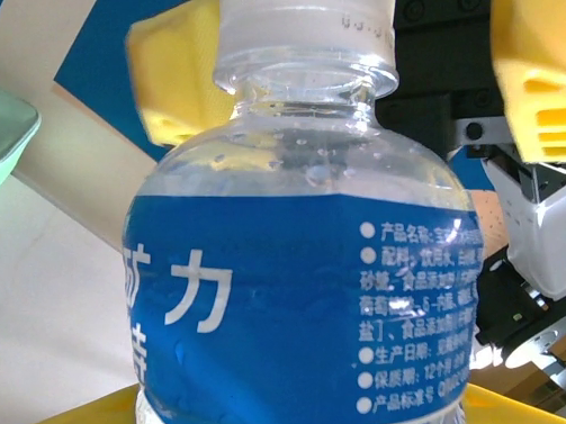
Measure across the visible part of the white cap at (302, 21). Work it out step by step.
True size ≈ 2.7 cm
Endpoints: (221, 21), (392, 21)
Size in the image = 392 - 221 = 171 px
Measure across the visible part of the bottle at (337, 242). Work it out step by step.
True size ≈ 5.2 cm
Endpoints: (124, 242), (481, 242)
Size in the image = 481 - 124 = 357 px
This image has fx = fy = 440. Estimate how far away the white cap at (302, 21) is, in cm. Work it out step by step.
Distance = focal length * true size / size in the image = 440 * 2.7 / 171 = 6.9 cm
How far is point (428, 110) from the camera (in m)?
0.14
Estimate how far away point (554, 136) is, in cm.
8.7
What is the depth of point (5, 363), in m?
0.44
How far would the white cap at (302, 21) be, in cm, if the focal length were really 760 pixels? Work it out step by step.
Distance = focal length * true size / size in the image = 760 * 2.7 / 171 = 12.0 cm
